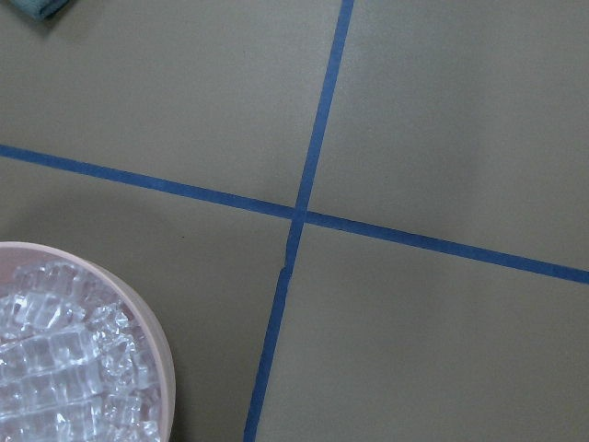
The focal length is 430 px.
the spot at (90, 281) camera depth: 11.7 inches
the spot at (512, 167) depth: 13.6 inches
straight-line distance the spot at (380, 354) to the spot at (76, 168): 11.6 inches
viewer distance to the spot at (380, 354): 13.3 inches
depth at the spot at (291, 331): 13.4 inches
the spot at (76, 168) camera depth: 14.2 inches
